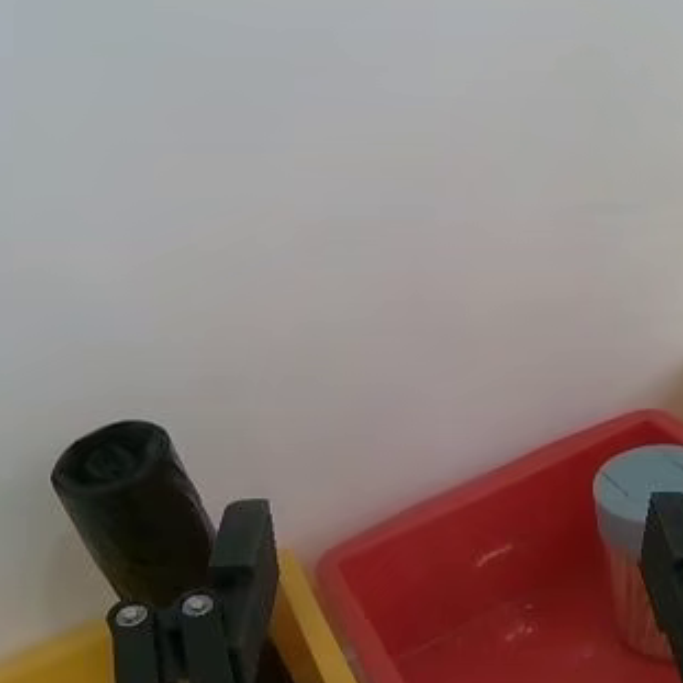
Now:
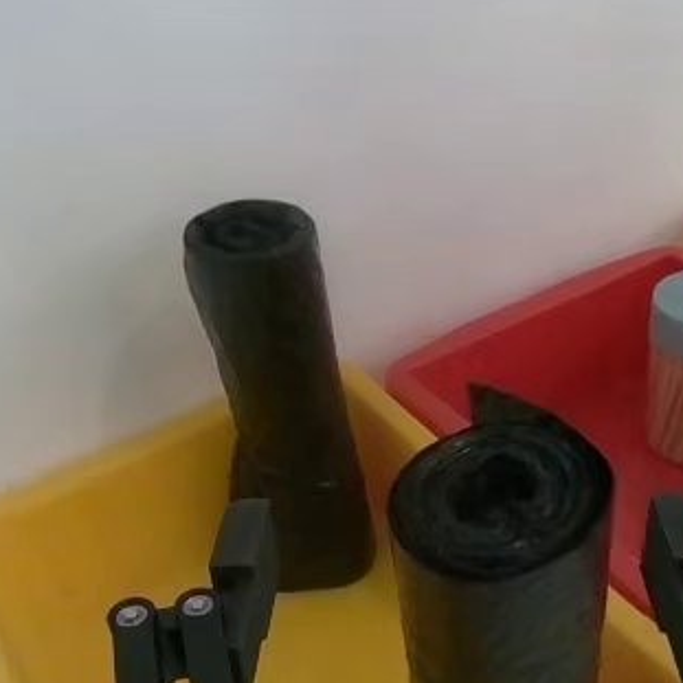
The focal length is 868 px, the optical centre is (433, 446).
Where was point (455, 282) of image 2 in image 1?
[399, 466]
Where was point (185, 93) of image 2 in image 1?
[65, 327]
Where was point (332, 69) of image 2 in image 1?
[219, 284]
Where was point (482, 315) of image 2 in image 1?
[437, 495]
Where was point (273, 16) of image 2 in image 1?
[146, 247]
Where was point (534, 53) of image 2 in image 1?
[454, 237]
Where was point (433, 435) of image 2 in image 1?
[347, 638]
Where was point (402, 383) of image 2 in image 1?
[332, 577]
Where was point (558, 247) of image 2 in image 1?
[522, 419]
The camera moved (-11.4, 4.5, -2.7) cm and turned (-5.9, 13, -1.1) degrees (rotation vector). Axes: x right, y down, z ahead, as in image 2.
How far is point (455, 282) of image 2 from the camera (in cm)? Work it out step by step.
Match in image 1: (399, 466)
Lens distortion: small
Without the rotation = (399, 466) rotated by (5.9, -13, 1.1) degrees = (196, 373)
Shift in x = 196 - 455 = -259 px
Pixels from centre = 196 - 433 = -237 px
Depth = (focal length · move right - pixels from centre · move ahead) / shift = (868 · (-11.4) - (-237) · (-2.7)) / (-259) = (-9895.2 - 639.9) / (-259) = -10535.1 / (-259) = 40.7 cm
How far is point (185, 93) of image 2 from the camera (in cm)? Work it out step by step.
Match in image 1: (65, 327)
Lens distortion: small
Without the rotation = (65, 327) rotated by (5.9, -13, 1.1) degrees = (-205, 200)
Shift in x = -205 - 185 = -390 px
Pixels from centre = -205 - 433 = -638 px
Depth = (focal length · move right - pixels from centre · move ahead) / shift = (868 · (-11.4) - (-638) · (-2.7)) / (-390) = (-9895.2 - 1722.6) / (-390) = -11617.8 / (-390) = 29.8 cm
